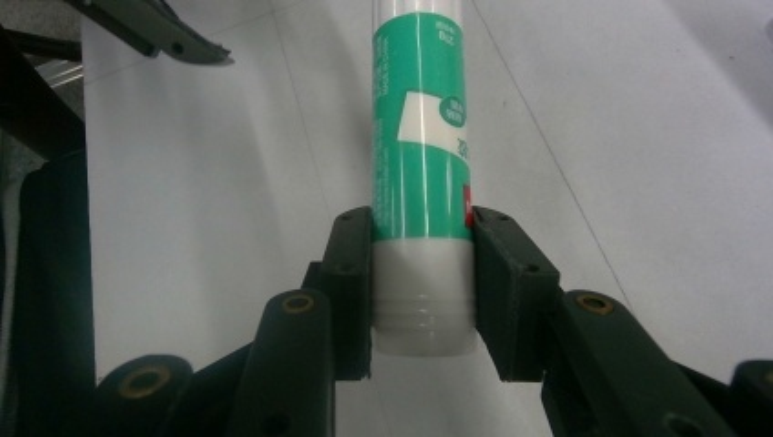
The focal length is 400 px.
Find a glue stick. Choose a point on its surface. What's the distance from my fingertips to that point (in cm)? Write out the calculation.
Where the fingertips would meet: pixel (417, 241), depth: about 11.2 cm
Glue stick: pixel (422, 206), depth: about 7.6 cm
Ahead = object depth - fingertip depth = 7.6 - 11.2 = -3.6 cm
Right of the fingertips: about -0.2 cm
Down from the fingertips: about -0.9 cm
Straight-line distance = sqrt(ahead^2 + right^2 + down^2) = sqrt((-3.6)^2 + (-0.2)^2 + (-0.9)^2) = 3.7 cm
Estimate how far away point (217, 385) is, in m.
0.06
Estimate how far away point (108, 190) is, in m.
0.18
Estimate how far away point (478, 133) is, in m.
0.16
